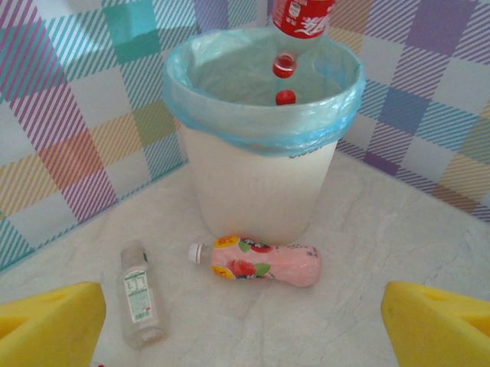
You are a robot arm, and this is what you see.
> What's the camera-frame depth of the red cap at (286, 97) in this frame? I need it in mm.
439mm
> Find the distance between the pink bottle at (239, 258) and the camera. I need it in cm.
45.8cm
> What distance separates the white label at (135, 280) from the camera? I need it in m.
0.432m
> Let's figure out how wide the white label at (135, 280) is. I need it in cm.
2.9cm
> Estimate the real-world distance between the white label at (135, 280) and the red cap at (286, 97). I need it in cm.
34.6cm
